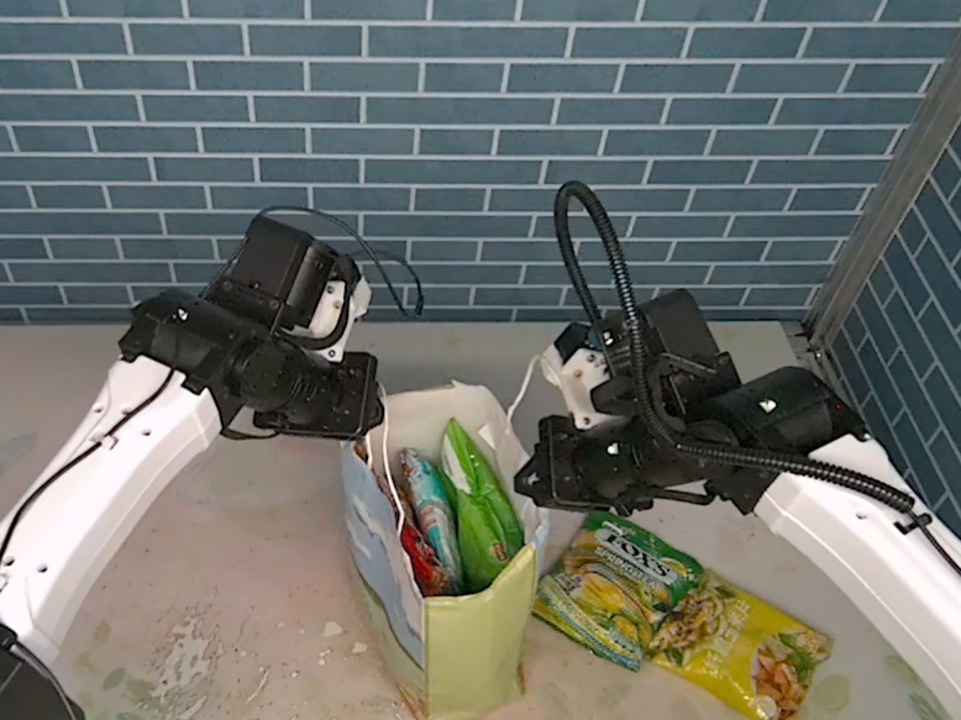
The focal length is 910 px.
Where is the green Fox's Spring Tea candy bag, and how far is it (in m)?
(608, 597), 0.940 m
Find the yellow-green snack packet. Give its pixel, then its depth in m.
(717, 635), 0.913 m
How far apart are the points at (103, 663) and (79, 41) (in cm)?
64.9
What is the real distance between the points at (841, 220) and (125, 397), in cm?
99.2
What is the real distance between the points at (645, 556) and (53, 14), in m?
0.848
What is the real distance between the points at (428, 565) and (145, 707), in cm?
33.6
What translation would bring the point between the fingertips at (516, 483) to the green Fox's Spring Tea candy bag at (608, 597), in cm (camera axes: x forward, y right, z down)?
16.3, 12.3, 13.1
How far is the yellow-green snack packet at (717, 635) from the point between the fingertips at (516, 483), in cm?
31.0
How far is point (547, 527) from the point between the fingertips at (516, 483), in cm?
6.0
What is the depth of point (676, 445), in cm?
55.9
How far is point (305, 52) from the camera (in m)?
0.967
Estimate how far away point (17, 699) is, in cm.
44.8
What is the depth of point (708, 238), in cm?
116.7
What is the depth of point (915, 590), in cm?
46.6
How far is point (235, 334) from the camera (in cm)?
54.8
